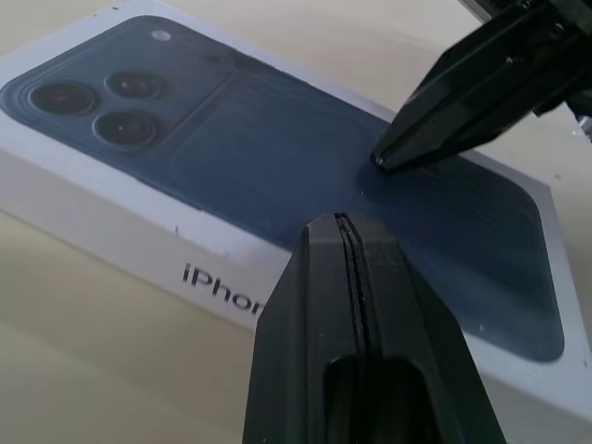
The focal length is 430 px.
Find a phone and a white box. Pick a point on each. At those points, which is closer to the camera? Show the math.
Phone: pixel (220, 130), depth ≈ 12.6 cm
White box: pixel (93, 206), depth ≈ 10.0 cm
Compare the depths: 10.0 < 12.6
Answer: white box
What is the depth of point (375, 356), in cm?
5.8
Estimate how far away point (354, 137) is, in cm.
14.5
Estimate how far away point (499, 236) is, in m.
0.132
